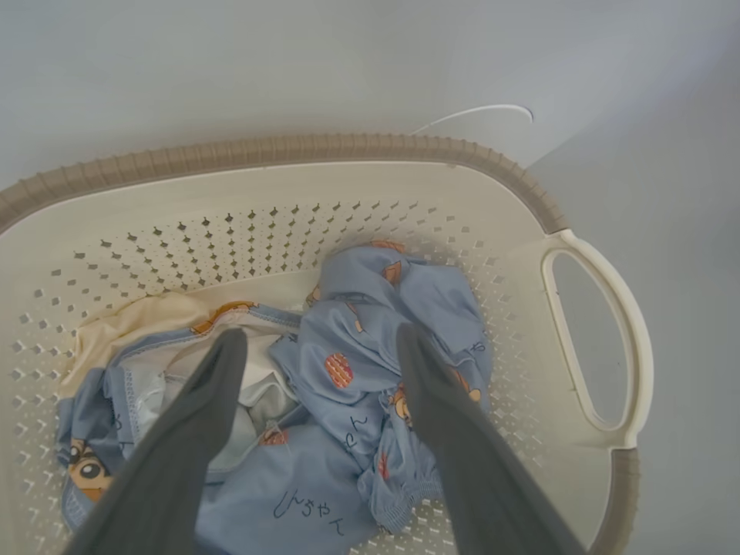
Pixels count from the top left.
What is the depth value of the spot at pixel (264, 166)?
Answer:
16.8cm
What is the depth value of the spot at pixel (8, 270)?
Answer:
13.2cm
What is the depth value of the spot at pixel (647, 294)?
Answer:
41.7cm
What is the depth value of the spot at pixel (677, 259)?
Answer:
44.4cm
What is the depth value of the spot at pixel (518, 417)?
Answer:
24.1cm
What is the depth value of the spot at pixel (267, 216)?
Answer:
20.1cm
